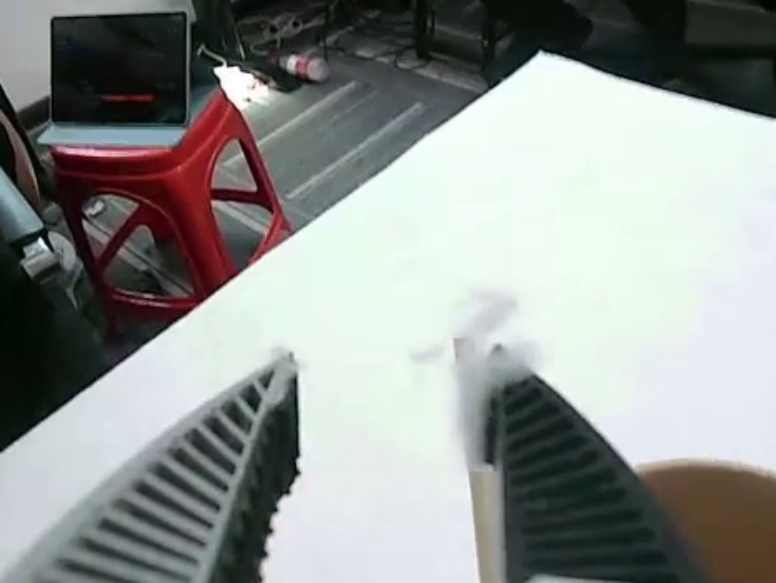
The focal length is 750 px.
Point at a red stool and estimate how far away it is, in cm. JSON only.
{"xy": [169, 189], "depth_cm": 124.3}
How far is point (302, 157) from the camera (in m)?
1.95
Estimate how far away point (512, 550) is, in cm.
8.6
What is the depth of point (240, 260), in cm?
161.7
